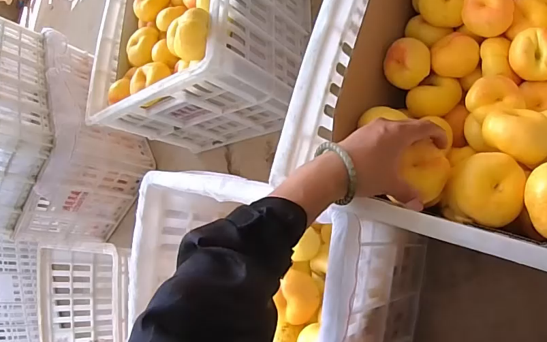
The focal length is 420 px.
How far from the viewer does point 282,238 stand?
12.73 inches

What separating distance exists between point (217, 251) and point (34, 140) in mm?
722

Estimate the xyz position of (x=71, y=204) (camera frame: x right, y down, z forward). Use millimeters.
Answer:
(-523, 73, 982)

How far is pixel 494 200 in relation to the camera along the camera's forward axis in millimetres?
356

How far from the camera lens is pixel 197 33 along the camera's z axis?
585 millimetres

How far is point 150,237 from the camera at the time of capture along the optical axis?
2.009ft

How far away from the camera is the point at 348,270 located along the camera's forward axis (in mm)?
397

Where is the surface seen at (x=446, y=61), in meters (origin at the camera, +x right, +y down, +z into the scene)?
(0.218, -0.147, 0.496)

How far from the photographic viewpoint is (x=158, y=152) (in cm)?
105.8

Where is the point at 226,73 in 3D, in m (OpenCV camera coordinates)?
(-0.074, -0.146, 0.615)

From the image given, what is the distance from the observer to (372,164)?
1.200 feet

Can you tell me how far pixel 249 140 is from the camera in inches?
36.11

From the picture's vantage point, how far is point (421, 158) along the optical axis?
416 mm
